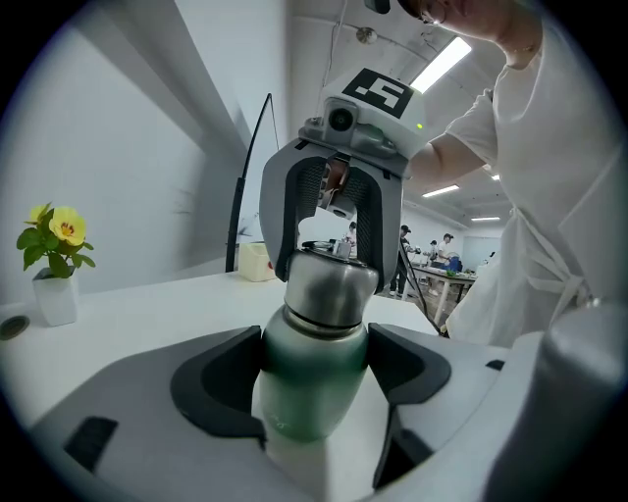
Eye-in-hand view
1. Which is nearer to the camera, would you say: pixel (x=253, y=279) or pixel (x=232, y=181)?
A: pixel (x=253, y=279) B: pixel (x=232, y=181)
A
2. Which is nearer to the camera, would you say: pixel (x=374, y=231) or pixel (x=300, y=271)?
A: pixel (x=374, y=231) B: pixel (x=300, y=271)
B
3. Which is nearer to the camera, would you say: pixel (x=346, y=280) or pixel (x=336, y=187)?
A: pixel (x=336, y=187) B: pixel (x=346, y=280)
B
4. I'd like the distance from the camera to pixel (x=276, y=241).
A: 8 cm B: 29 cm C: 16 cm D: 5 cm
A
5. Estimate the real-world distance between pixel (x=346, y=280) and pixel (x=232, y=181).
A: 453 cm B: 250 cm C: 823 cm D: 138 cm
D
